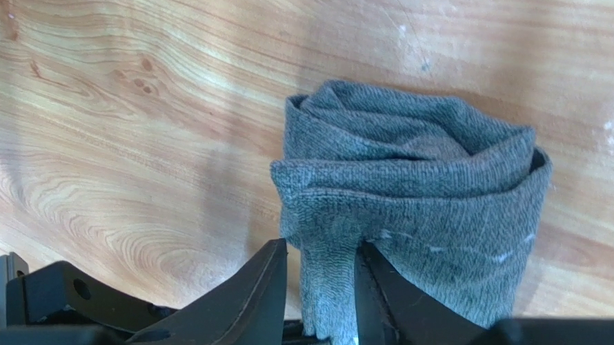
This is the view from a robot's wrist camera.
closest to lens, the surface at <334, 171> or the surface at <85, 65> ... surface at <334, 171>
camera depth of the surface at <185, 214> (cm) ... 22.7
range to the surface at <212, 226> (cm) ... 22.2
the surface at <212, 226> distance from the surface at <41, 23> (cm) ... 12.9
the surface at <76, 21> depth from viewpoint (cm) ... 21.3
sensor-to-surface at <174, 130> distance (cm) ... 21.0
